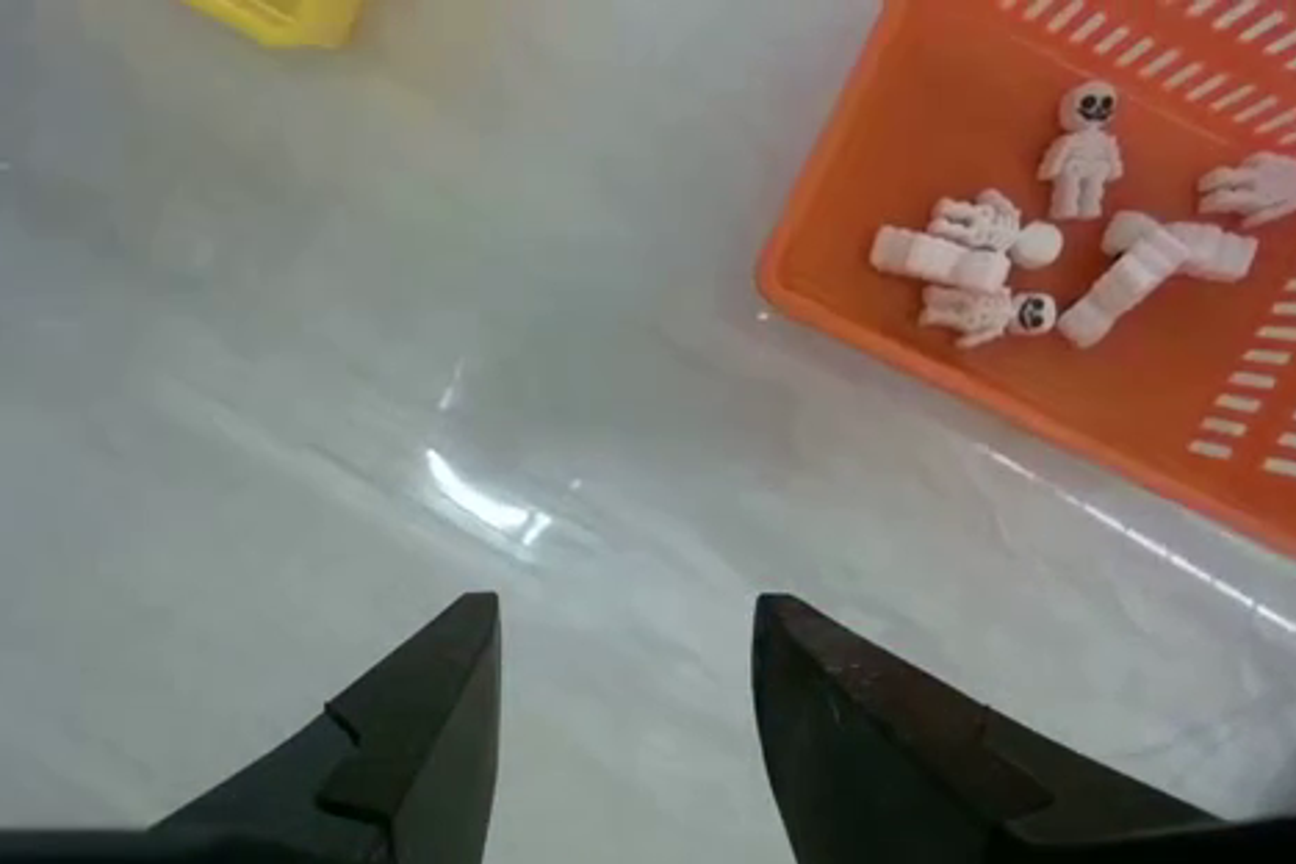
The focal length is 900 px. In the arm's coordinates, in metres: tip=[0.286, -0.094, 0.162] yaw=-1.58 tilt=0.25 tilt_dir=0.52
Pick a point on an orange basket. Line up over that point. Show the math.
Orange basket: pixel (1233, 416)
Going straight down, the gripper lands at: (669, 473)
Error right in the image ≈ 0.154 m
Error up in the image ≈ 0.020 m
Image right, in the arm's axes = (cos(yaw), sin(yaw)) = (cos(-1.58), sin(-1.58)) = (-0.009, -1.000)
Image up, in the arm's axes = (-sin(yaw), cos(yaw)) = (1.000, -0.009)
Move = error right × image right + error up × image up = 0.154 × (-0.009, -1.000) + 0.020 × (1.000, -0.009) = (0.019, -0.154) m
Goal = tip + move = (0.286, -0.094) + (0.019, -0.154) = (0.305, -0.248) m
Length of the move = √(0.019² + (-0.154)²) = 0.155 m
Lined up before the move (within 0.02 m)? 0.155 ≥ 0.02, so no
